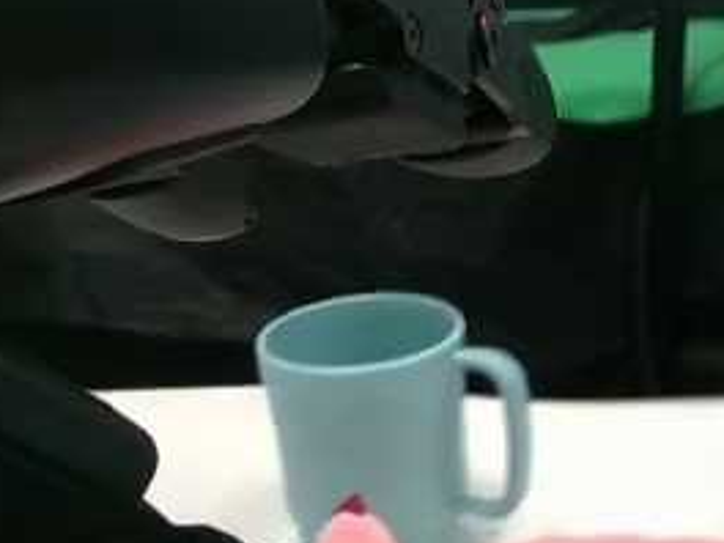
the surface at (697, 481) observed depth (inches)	18.6
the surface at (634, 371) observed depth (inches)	35.3
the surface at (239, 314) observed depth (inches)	39.3
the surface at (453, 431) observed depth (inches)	16.7
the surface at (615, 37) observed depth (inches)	37.3
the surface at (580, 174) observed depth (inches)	34.0
